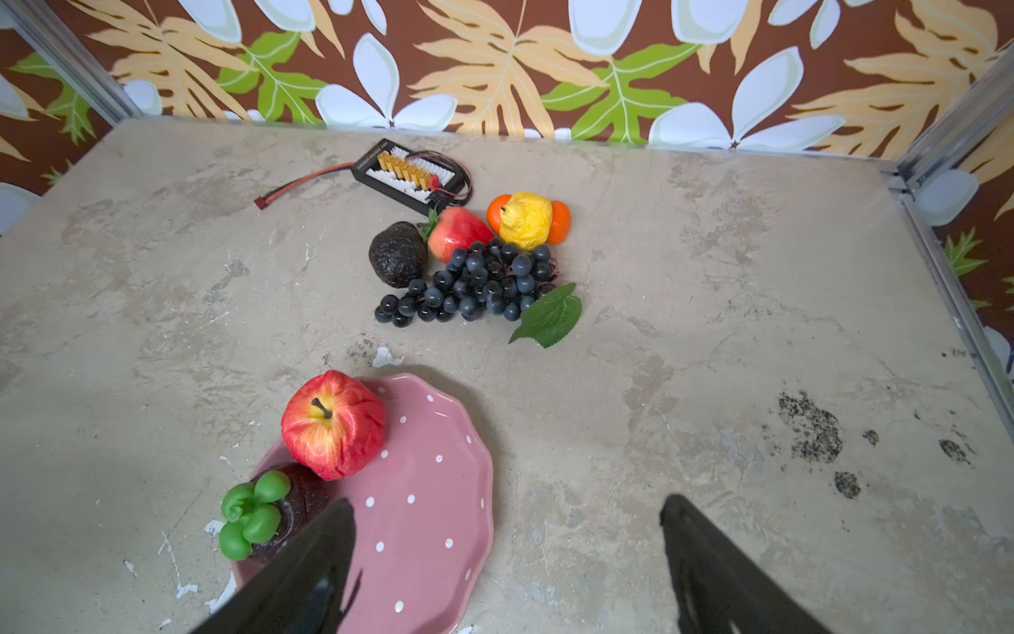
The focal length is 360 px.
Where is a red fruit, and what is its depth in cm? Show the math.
Location: (332, 419)
Edge pixels: (298, 390), (369, 461)
Apparent size = √((369 - 298)² + (461 - 390)²) = 100 px
True size ≈ 7.0 cm
Distance = focal length · true size / apparent size = 360 · 7.0 / 100 = 25.2 cm
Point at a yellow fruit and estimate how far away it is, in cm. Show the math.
Location: (526, 216)
Edge pixels: (501, 215), (549, 227)
Apparent size = √((549 - 501)² + (227 - 215)²) = 49 px
True size ≈ 5.0 cm
Distance = focal length · true size / apparent size = 360 · 5.0 / 49 = 36.7 cm
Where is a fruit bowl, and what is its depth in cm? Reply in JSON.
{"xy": [420, 494], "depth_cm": 28.4}
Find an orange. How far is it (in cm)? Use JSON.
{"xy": [561, 212], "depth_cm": 38.0}
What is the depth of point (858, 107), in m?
0.431
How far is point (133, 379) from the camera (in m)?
0.356
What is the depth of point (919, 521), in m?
0.267
